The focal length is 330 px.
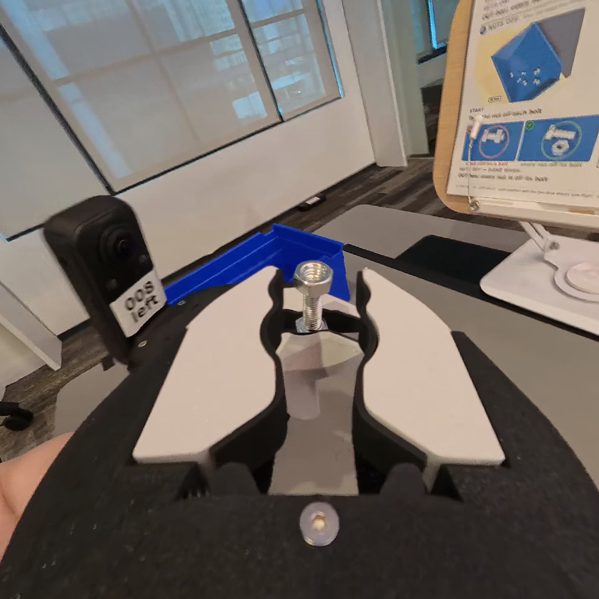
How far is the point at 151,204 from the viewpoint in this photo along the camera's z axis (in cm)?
261.2

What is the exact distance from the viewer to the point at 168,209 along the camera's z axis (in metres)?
2.68

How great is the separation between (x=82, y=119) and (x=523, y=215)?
2829 mm

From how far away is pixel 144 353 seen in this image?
20.1 cm

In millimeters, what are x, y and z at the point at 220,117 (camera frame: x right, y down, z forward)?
(-639, -1503, 2715)

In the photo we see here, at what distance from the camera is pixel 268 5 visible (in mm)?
2633

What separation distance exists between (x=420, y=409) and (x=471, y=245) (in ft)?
1.79

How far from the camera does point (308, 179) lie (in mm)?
3221

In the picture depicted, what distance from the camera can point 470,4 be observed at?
0.32 m

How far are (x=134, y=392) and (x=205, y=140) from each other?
3.04 m

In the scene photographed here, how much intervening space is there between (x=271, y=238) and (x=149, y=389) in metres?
0.57

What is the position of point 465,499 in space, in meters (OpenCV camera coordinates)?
(0.028, 0.034, 0.054)

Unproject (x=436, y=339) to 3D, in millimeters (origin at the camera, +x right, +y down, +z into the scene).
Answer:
(38, 11, 88)

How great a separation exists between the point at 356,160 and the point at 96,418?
12.269 ft

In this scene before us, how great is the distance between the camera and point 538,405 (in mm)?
296

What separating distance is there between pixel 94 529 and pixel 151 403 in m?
0.02

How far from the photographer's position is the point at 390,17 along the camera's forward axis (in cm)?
280.7

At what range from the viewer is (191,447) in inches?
2.53
